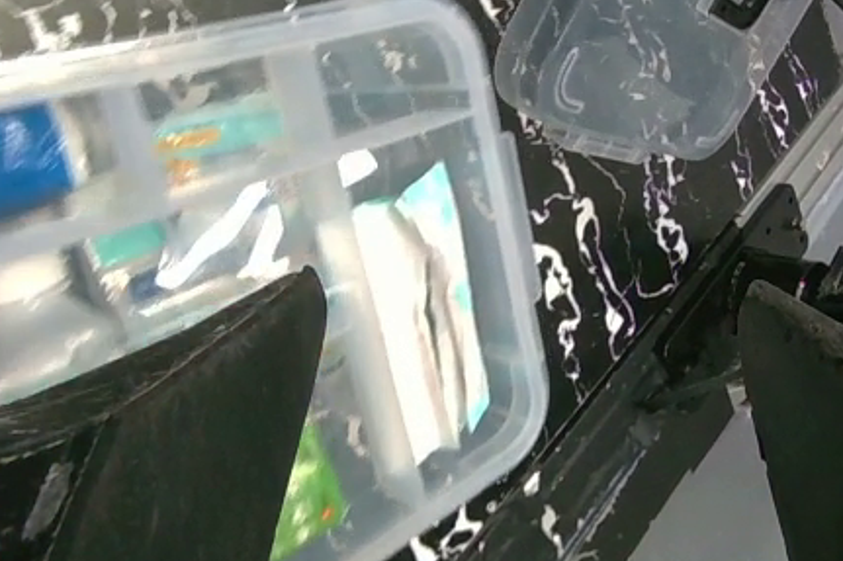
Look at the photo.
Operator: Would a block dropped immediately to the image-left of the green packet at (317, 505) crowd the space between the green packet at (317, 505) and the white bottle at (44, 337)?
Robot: yes
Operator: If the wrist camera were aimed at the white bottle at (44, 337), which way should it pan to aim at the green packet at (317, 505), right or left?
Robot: right
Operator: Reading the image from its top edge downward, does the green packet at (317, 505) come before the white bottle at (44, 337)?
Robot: no
